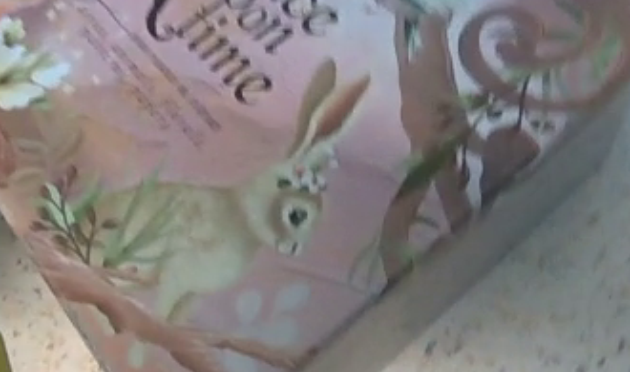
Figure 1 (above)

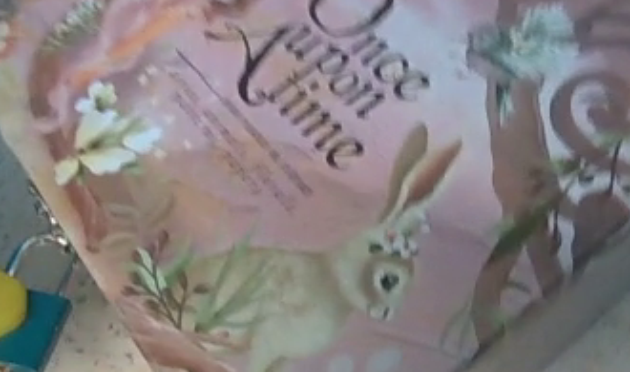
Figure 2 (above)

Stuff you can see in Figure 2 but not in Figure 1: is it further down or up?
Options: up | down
up
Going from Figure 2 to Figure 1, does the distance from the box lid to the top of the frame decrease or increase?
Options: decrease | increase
decrease
